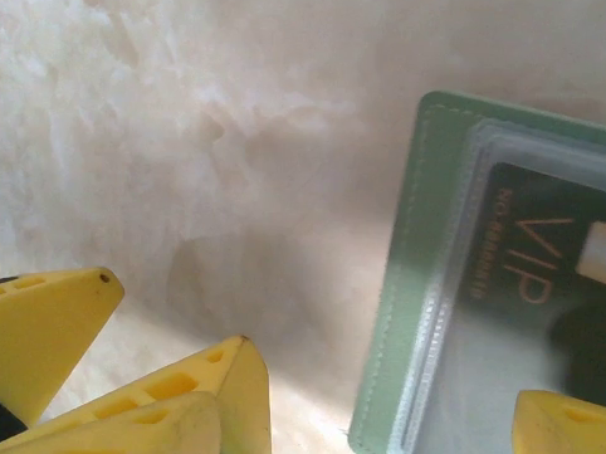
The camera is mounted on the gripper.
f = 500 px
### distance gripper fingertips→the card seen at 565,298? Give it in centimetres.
around 4.5 cm

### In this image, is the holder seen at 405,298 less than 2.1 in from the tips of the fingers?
yes

